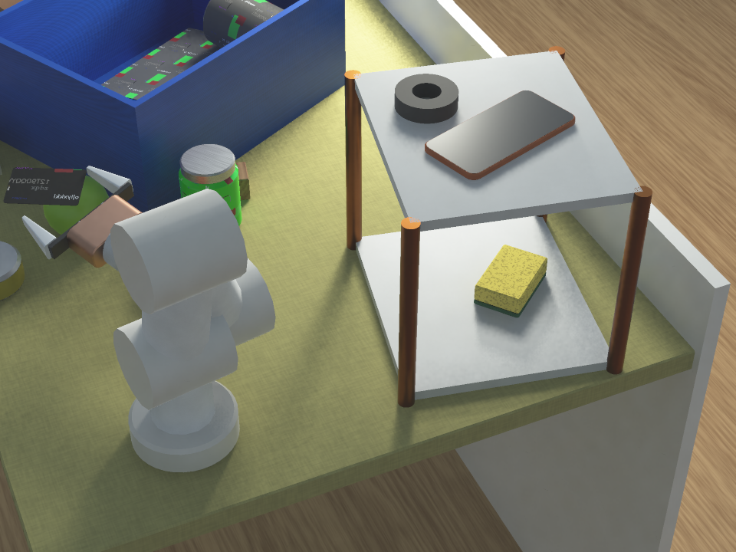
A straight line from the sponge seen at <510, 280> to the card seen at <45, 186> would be 0.5 metres long.
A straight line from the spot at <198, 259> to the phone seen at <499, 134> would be 0.4 metres long.
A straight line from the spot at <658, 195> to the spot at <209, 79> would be 1.5 metres long.
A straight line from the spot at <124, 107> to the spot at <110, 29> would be 0.4 metres long.
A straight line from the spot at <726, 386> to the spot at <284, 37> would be 1.2 metres long.
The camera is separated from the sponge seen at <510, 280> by 1.6 metres.
